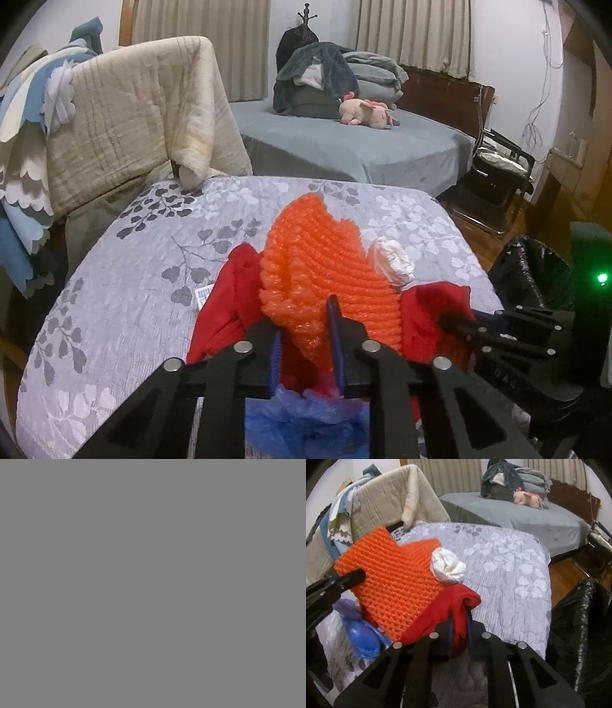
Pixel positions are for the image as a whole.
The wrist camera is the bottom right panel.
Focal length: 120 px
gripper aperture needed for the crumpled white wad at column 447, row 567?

About 0.050 m.

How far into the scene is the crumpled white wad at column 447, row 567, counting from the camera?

About 0.153 m.

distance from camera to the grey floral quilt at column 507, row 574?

About 0.183 m.

